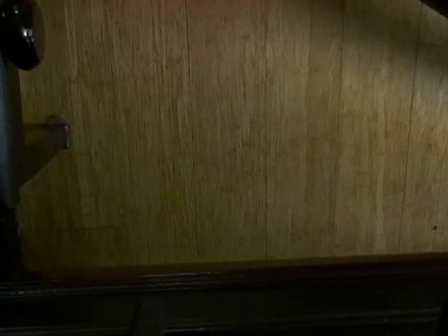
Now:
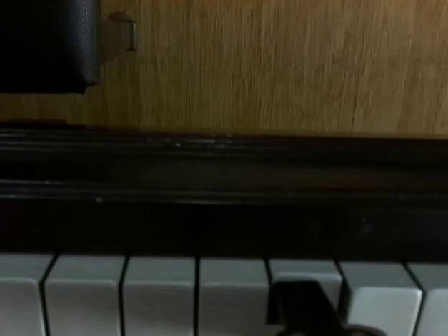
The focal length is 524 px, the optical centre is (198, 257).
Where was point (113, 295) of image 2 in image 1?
out of view
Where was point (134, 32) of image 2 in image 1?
[69, 131]
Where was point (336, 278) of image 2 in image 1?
out of view
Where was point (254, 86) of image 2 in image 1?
[177, 168]
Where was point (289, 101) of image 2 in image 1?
[209, 179]
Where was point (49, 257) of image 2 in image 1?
out of view
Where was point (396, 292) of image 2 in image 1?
out of view
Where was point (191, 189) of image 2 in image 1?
[34, 329]
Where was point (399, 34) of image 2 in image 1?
[295, 119]
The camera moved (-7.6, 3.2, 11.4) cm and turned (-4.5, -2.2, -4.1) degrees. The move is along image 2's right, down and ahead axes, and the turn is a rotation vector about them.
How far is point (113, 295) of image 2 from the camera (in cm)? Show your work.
Match in image 1: out of view, so can't triangulate
Depth ≈ 16.2 cm
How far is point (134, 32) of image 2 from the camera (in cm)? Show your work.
Match in image 1: (69, 131)
Lens distortion: small
Corrected for the turn = (69, 131) rotated by (4.5, 2.2, 4.1) degrees = (98, 79)
Parallax in y = 79 - 32 = 47 px
Pixels from centre = 79 - 257 = -178 px
Depth = (focal length × move down - pixels from centre × move ahead) / parallax = (524 × 3.2 - (-178) × 11.4) / 47 = (1676.8 - (-2029.2)) / 47 = 3706 / 47 = 78.9 cm
